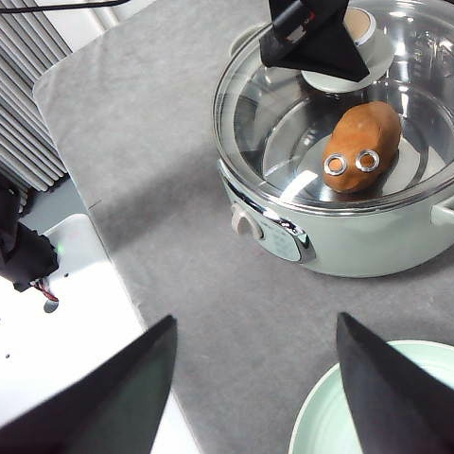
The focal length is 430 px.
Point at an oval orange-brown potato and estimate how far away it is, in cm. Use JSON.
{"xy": [370, 128], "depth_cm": 37.3}
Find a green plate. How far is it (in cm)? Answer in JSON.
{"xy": [323, 430], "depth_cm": 35.1}
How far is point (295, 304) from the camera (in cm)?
41.9
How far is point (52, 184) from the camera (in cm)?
167.8
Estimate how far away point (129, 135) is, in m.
0.60
